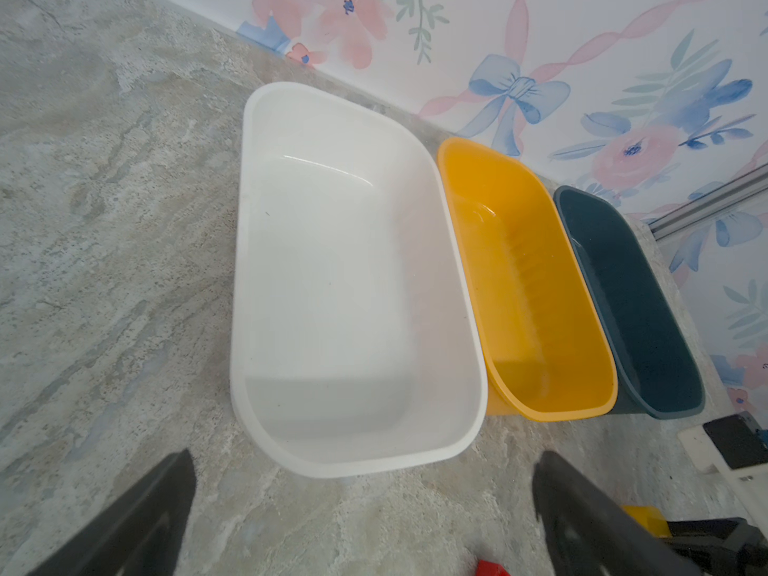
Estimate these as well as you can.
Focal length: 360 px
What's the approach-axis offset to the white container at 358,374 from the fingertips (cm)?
13.9 centimetres
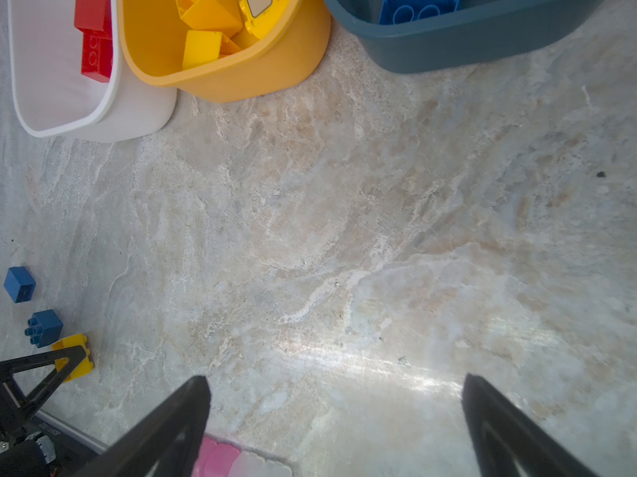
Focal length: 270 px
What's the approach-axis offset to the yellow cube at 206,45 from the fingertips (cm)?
19.7 centimetres
